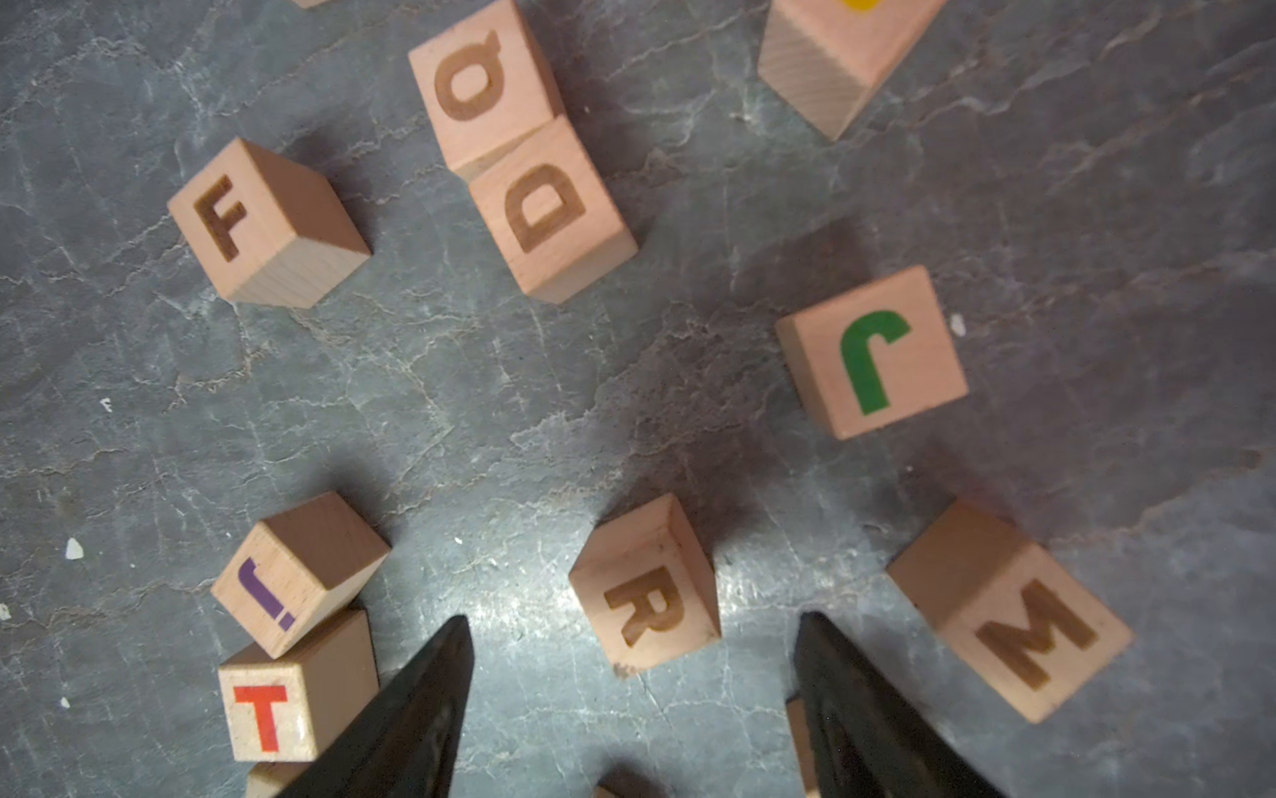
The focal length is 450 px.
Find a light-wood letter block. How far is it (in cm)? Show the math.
Pixel: (1017, 616)
Endpoints: (961, 657), (1052, 558)
Size in the image = sqrt((1052 - 961)^2 + (657 - 558)^2) = 134 px
Physical size: about 2.9 cm
Depth = focal length * physical size / size in the image = 450 * 2.9 / 134 = 9.7 cm
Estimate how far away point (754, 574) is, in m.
0.14
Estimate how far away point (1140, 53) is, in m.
0.11
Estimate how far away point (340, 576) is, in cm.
13.5
